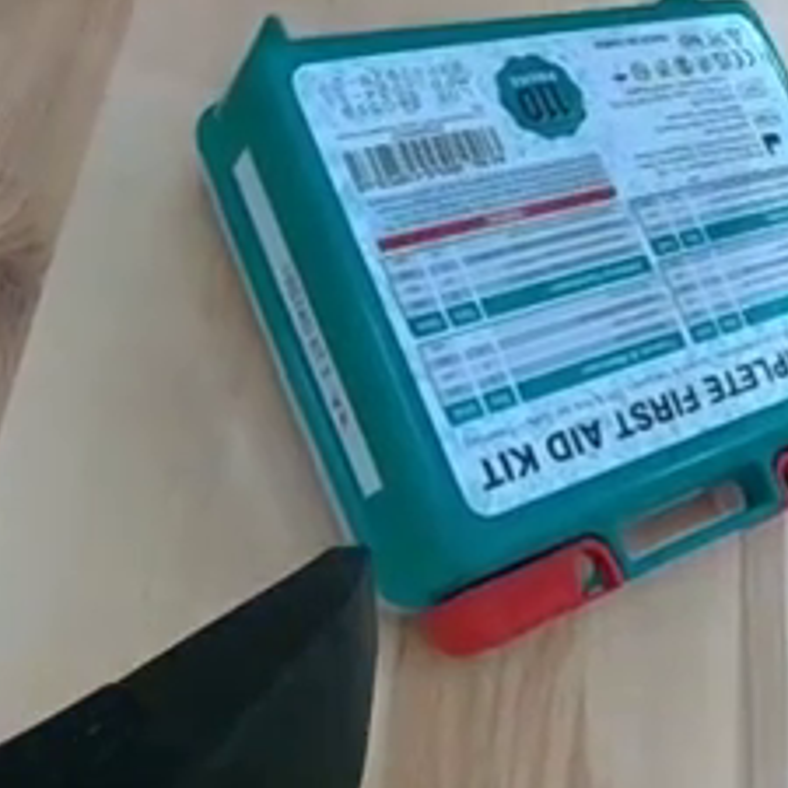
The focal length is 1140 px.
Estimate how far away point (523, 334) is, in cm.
22.8
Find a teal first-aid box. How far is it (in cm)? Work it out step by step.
Location: (590, 337)
Endpoints: (441, 27), (685, 550)
Apparent span = √((685 − 441)² + (550 − 27)²) = 577 px
Physical span ≈ 13.0 cm
Distance = focal length × physical span ÷ apparent span = 1140 × 13.0 ÷ 577 = 25.7 cm
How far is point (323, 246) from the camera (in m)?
0.218
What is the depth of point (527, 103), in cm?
24.8
